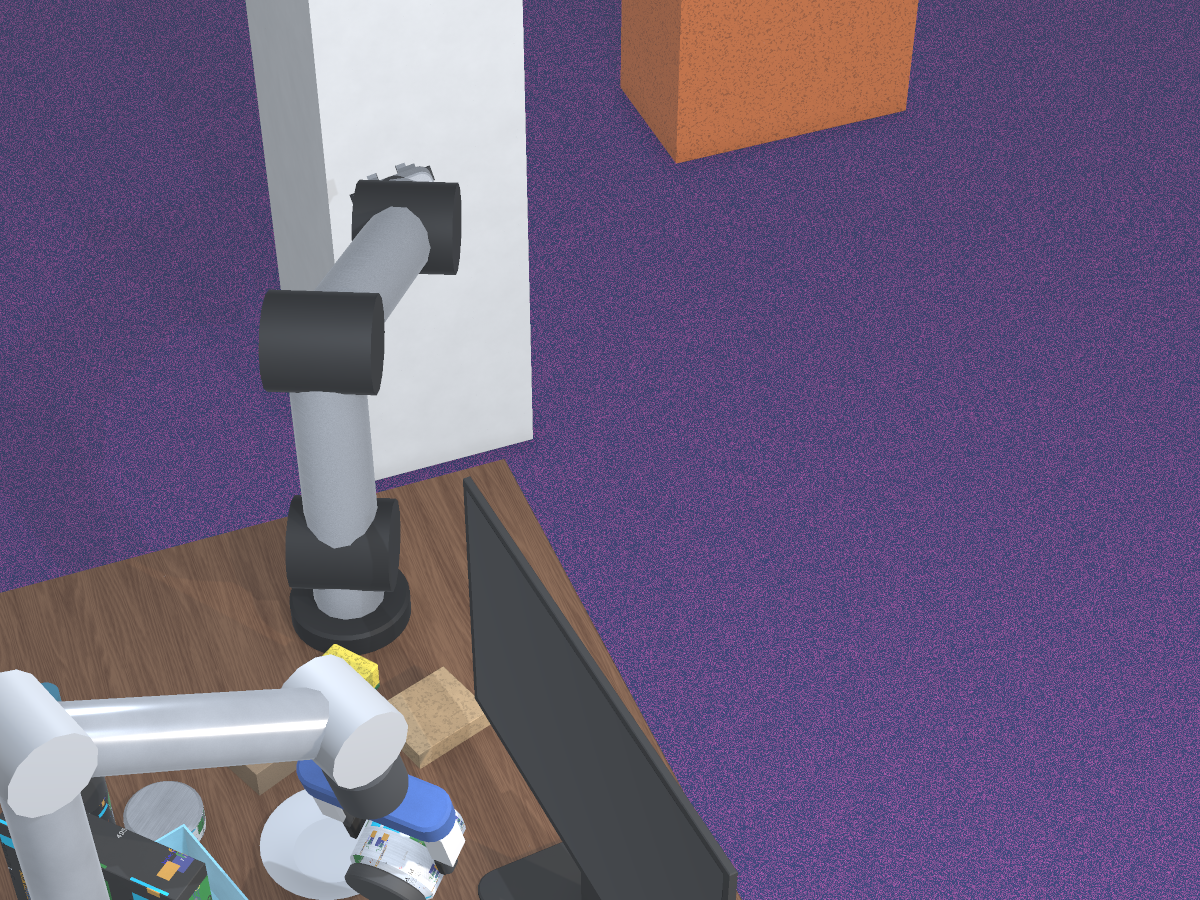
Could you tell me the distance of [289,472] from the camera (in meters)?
3.749

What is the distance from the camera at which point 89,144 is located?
4.468 m

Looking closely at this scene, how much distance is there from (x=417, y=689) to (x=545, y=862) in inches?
10.77

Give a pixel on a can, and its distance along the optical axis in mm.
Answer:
(165, 810), 2337 mm

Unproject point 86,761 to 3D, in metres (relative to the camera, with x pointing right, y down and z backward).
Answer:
(-0.366, 0.222, -1.554)

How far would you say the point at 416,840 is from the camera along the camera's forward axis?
6.408 feet

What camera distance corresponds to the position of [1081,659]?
3.439 metres

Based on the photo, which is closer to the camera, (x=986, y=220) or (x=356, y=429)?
(x=356, y=429)

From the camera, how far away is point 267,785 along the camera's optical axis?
239.7 centimetres

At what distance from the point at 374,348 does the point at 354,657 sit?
1.325ft

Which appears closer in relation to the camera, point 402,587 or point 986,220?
point 402,587

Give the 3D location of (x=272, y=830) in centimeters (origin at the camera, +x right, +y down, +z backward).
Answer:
(-35.2, 40.9, -234.0)

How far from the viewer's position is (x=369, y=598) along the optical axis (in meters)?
2.535

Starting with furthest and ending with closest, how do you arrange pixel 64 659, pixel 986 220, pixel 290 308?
pixel 986 220, pixel 64 659, pixel 290 308

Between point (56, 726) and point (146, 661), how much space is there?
3.358 ft

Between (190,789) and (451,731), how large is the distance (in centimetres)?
29.2

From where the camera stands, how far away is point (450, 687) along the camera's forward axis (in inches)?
97.58

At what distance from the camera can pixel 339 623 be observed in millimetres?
2538
